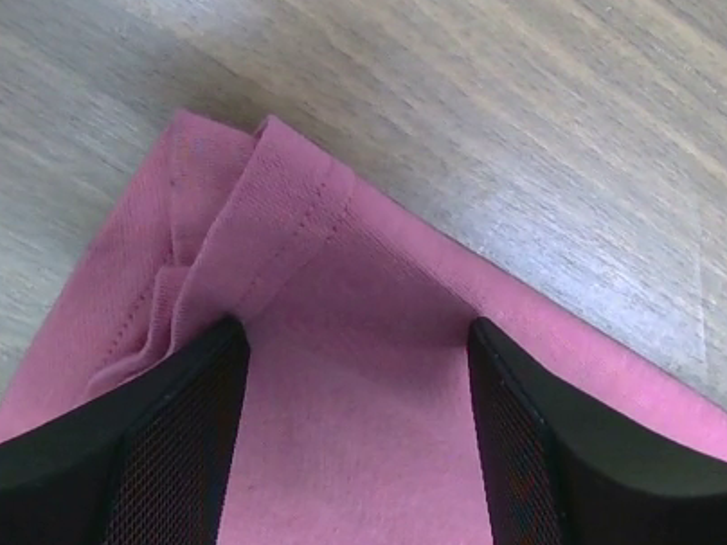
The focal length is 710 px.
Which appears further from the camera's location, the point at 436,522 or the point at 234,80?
the point at 436,522

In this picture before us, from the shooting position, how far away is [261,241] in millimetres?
149

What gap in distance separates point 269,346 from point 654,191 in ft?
0.315

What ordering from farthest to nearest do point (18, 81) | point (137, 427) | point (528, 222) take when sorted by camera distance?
point (528, 222), point (18, 81), point (137, 427)

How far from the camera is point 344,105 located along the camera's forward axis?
0.482ft

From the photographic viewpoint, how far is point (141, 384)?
107 mm

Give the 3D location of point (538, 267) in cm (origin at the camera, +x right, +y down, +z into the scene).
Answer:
(4.1, -0.1, 16.3)

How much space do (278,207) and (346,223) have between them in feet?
0.049

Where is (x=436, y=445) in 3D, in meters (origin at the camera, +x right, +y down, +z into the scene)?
(0.018, 0.041, 0.170)

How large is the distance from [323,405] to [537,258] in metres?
0.060

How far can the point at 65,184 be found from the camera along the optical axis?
14.3cm

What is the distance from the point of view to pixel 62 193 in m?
0.143

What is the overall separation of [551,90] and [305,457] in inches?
3.95

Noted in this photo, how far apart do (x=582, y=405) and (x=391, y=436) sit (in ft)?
0.257

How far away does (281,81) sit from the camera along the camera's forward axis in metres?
0.144

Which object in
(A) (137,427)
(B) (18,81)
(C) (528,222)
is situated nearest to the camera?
(A) (137,427)

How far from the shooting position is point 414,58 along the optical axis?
0.480 feet

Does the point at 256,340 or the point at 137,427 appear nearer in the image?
the point at 137,427

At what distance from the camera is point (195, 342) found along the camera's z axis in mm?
129

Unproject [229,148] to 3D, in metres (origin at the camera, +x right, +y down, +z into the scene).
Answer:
(-0.028, -0.026, 0.145)

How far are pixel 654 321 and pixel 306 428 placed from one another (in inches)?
3.47

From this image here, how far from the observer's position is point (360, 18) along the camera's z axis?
0.143 metres
